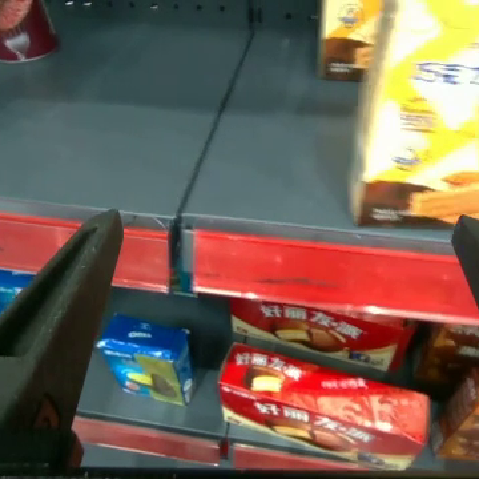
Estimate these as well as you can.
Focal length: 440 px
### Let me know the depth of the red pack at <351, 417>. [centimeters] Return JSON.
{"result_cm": 49.5}

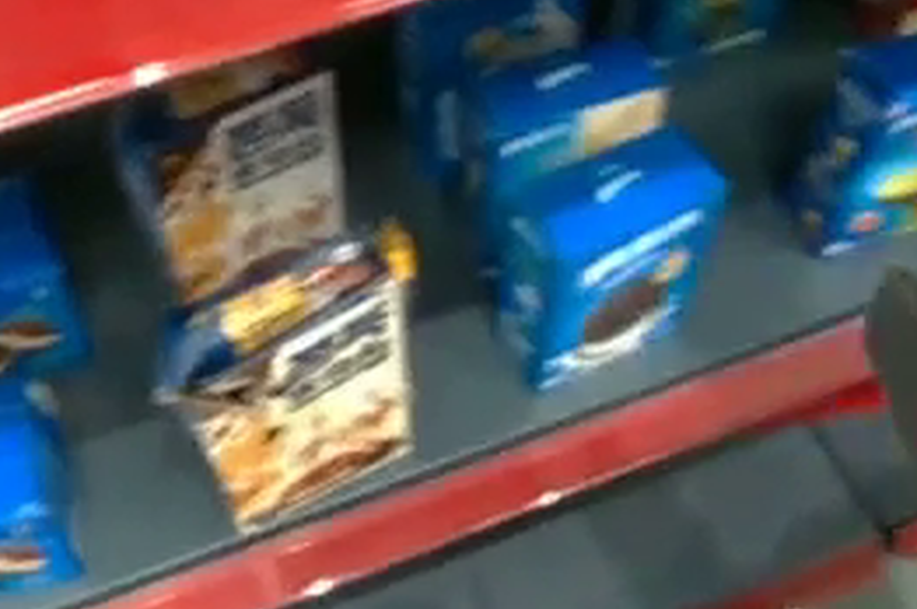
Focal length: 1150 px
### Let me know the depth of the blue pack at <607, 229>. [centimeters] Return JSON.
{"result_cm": 54.6}

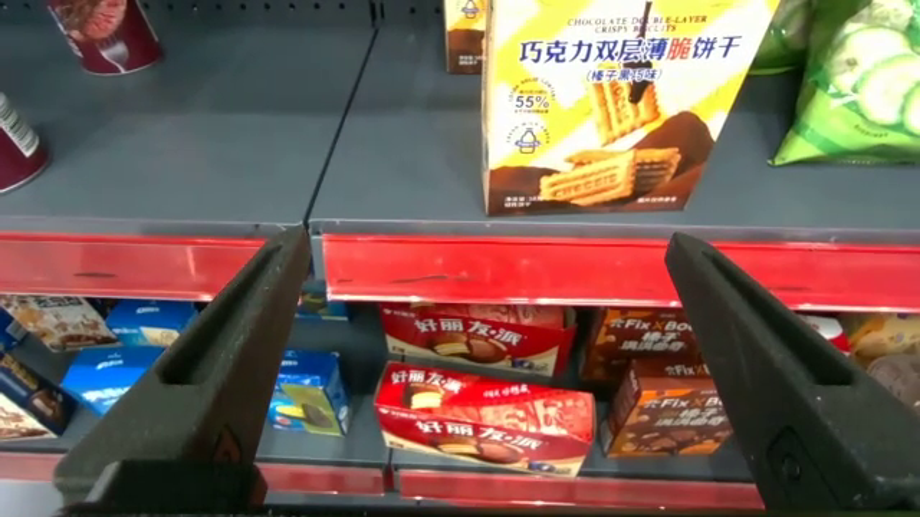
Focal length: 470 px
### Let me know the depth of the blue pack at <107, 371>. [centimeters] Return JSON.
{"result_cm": 52.2}

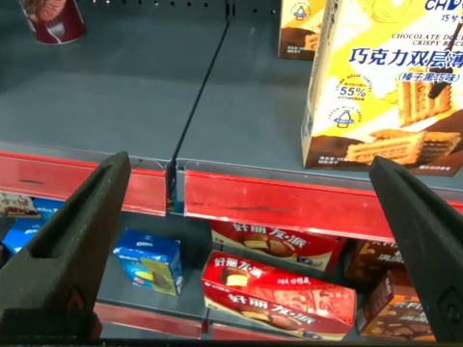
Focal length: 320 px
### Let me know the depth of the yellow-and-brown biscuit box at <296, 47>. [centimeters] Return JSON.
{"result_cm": 36.0}

